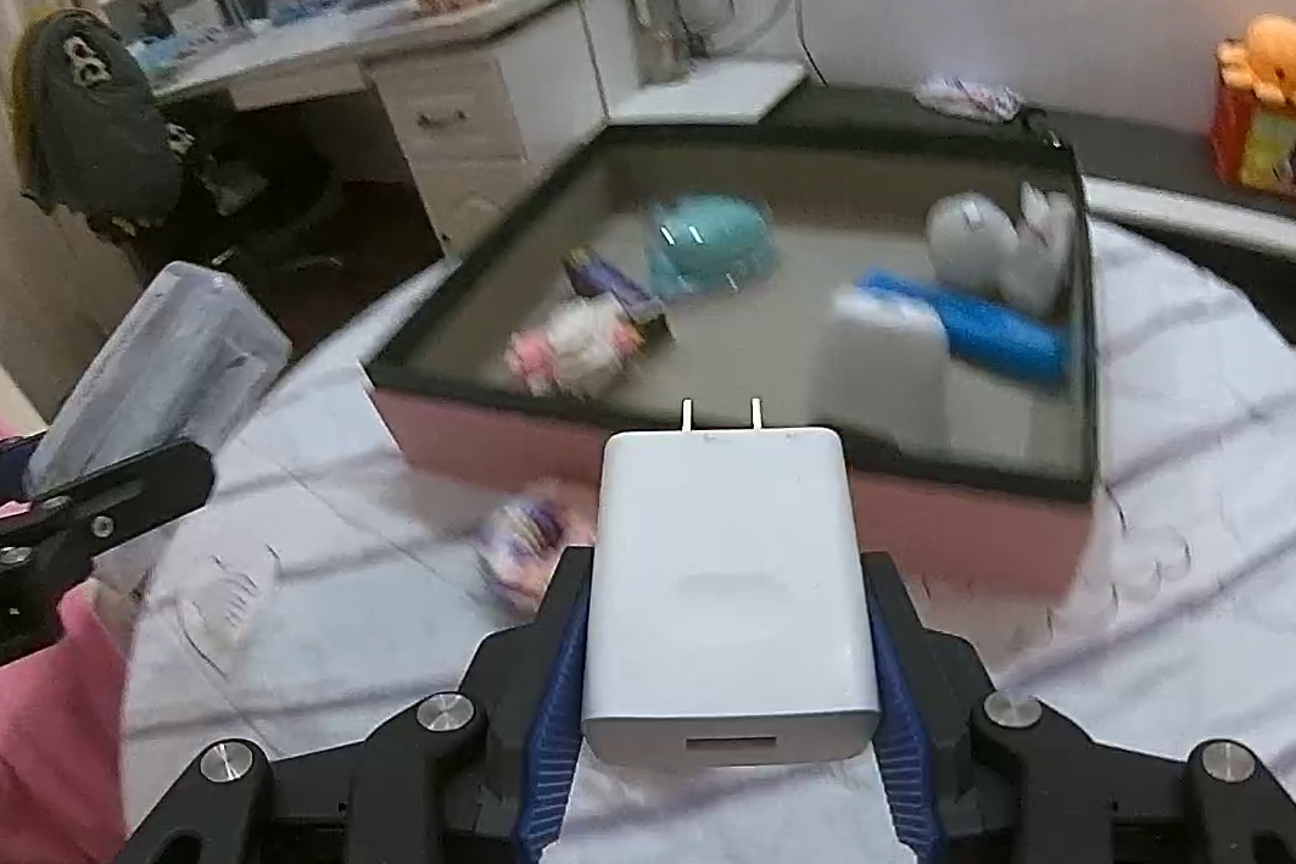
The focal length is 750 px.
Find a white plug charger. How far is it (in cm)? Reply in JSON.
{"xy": [725, 613], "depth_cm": 9.8}
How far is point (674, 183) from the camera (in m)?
0.443
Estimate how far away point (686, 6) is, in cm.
142.0
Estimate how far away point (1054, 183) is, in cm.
35.9
